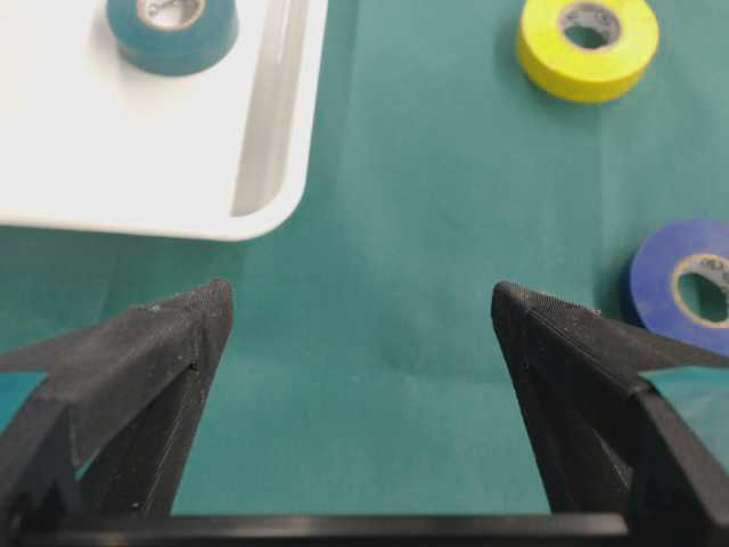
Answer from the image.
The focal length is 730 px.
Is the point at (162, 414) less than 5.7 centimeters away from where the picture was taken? nope
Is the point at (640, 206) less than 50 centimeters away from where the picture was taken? yep
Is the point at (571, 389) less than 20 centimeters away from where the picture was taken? yep
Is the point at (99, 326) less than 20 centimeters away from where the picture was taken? yep
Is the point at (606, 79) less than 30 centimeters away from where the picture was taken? nope
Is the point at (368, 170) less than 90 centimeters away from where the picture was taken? yep
